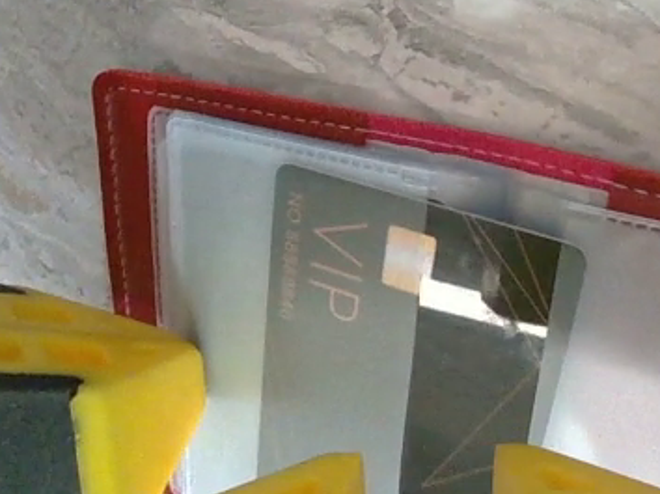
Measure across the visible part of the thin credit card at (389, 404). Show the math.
True size ~ 5.4 cm
Edges: (263, 373), (536, 441)
Size in pixels = sqrt((536 - 263)**2 + (441 - 373)**2) = 281 px
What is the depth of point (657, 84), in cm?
10.6
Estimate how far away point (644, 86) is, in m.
0.107
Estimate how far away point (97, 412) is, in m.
0.111
